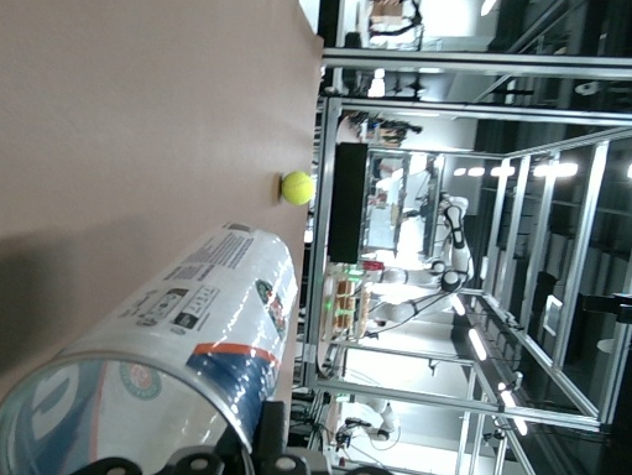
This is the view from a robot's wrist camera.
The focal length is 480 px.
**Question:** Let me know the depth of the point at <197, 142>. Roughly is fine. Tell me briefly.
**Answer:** Estimated at 51 cm.

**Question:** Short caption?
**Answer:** Robot workspace seen sideways

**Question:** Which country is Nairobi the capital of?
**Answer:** Nairobi is the capital of Kenya.

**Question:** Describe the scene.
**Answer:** The view is turned on its side, showing a plain tan tabletop with a large printed cylindrical container close to the camera and a yellow-green ball further off. Beyond the table are metal frames, white robot arms and bright lights in a lab-like room.

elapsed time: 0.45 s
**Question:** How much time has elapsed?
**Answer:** The elapsed time is 0.45 s.

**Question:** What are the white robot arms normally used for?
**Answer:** They are normally used to pick up, move and handle objects automatically.

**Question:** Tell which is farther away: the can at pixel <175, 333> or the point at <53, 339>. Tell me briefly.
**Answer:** The point at <53, 339>, by depth.

